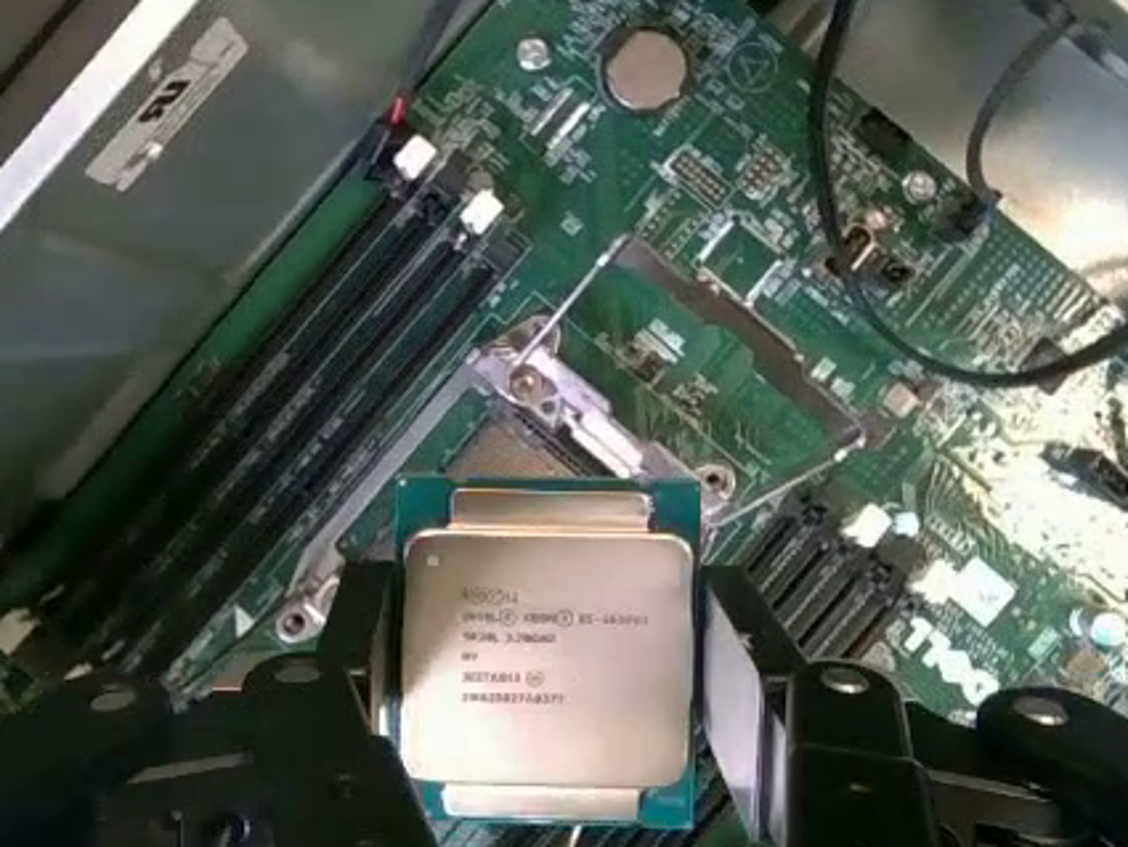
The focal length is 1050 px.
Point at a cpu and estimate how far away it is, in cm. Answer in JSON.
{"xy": [545, 641], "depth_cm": 13.6}
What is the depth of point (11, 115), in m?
0.113
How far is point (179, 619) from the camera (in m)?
0.263
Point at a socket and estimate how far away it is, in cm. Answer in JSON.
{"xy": [510, 447], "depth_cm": 25.6}
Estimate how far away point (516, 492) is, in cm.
14.5
